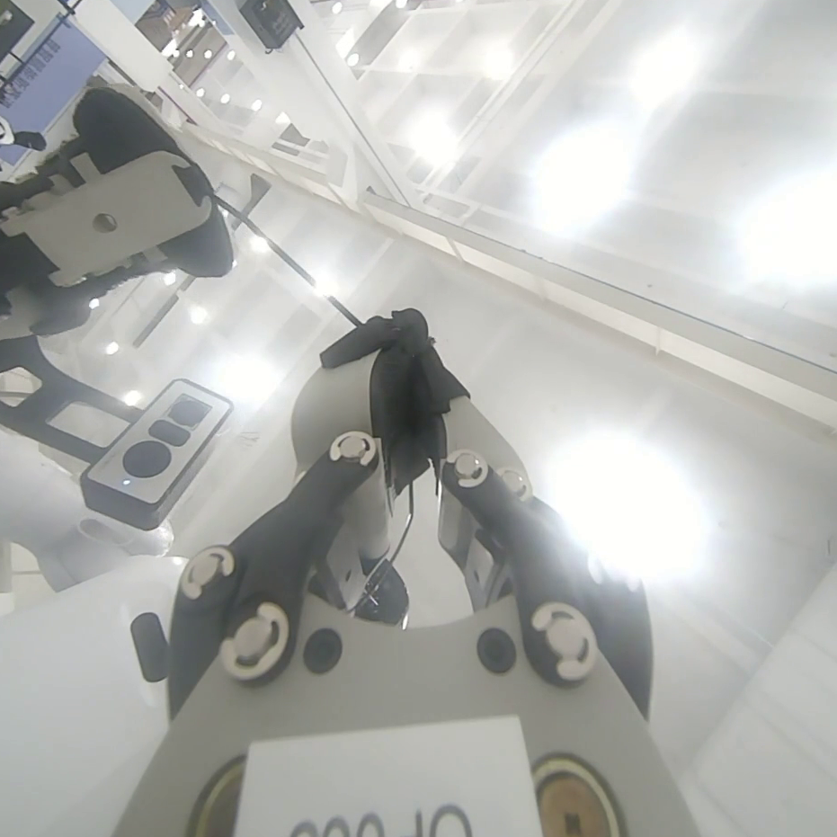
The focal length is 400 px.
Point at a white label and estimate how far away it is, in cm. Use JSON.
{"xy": [459, 781], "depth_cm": 5.1}
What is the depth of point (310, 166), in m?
5.584
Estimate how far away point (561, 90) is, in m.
4.404
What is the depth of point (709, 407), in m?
3.730
